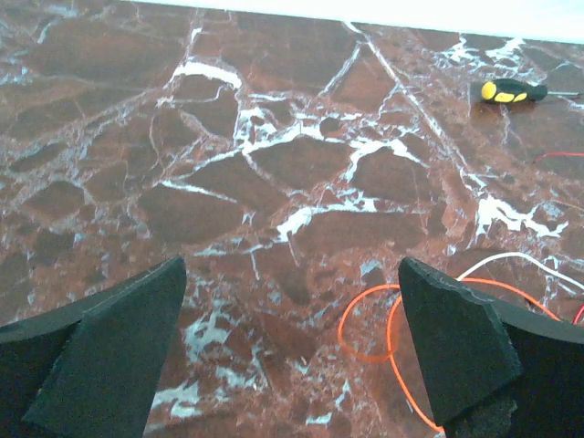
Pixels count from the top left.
Tell me which of the spot at (484, 121) and the spot at (88, 212) sits nearer to the lens.

It's the spot at (88, 212).

How much distance lies between the spot at (370, 39) and the spot at (484, 121), point to point?

16.4 cm

So how far away from us is the spot at (193, 23) in this picture?

The camera is 38.0 cm from the spot at (193, 23).

Next, the distance between the spot at (193, 23) and the spot at (350, 147).

Approximately 22.6 cm.

How far away does the spot at (74, 88) sit from the point where this was shot?

Close to 29.8 cm.

Please tell me the depth of the spot at (350, 147) as seen from the camera.

Close to 31.4 cm.

Distance of the spot at (406, 231) from the lens?

It's 27.3 cm away.

